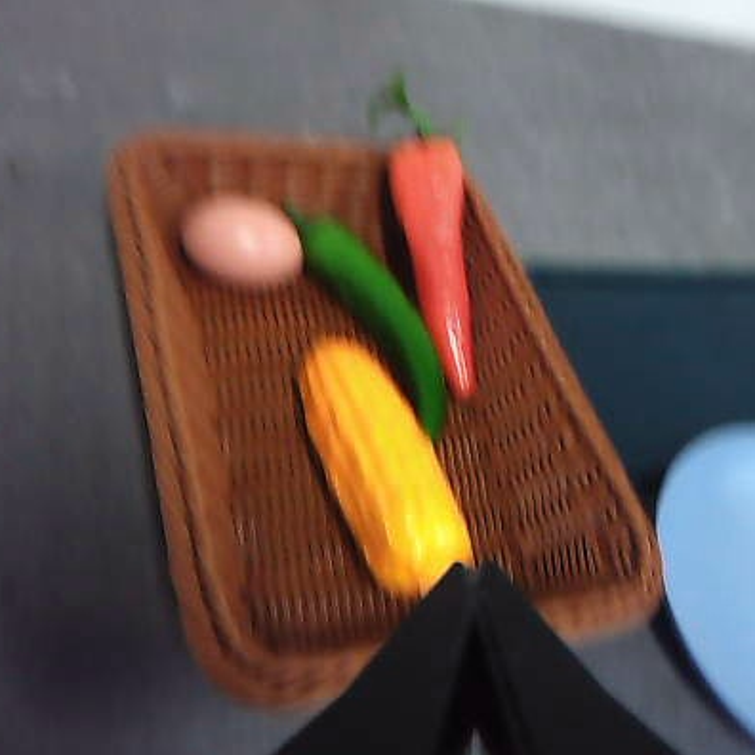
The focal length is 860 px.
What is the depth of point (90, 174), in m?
0.48
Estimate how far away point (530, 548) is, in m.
0.41
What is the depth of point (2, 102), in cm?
49.2
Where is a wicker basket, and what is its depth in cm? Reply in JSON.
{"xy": [285, 614], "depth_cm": 35.6}
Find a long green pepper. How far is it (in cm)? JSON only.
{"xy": [340, 258], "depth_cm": 45.2}
